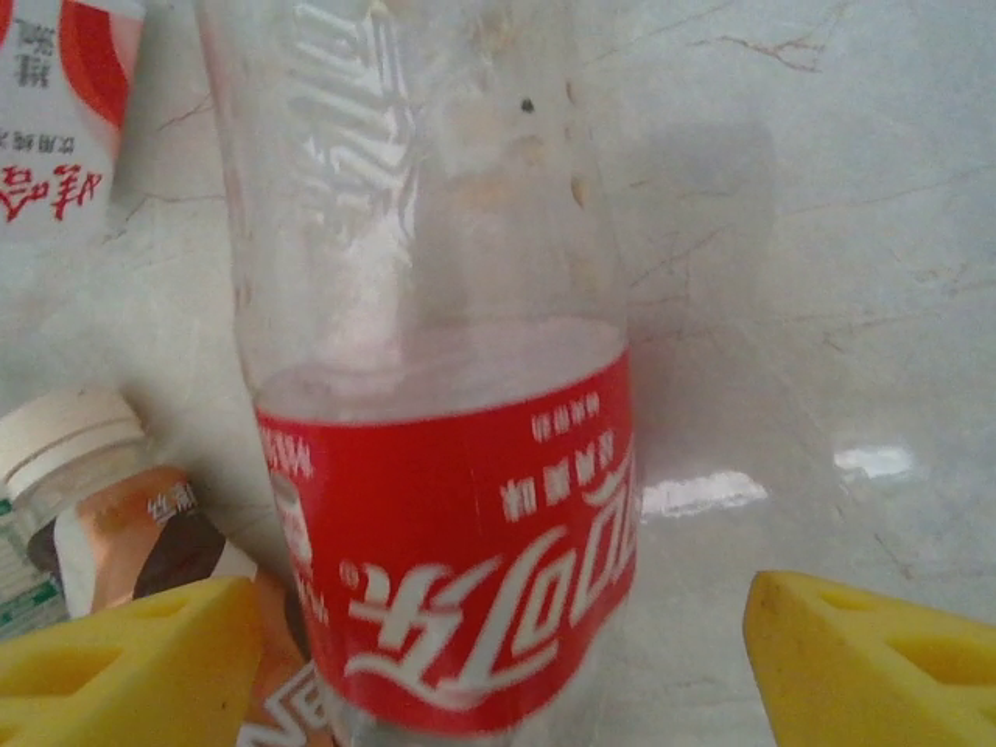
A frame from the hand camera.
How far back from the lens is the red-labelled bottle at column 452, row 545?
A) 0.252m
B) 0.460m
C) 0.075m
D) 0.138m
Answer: C
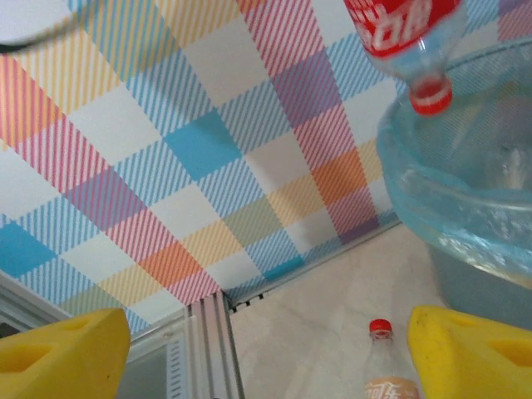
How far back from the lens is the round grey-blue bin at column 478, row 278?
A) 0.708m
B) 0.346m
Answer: B
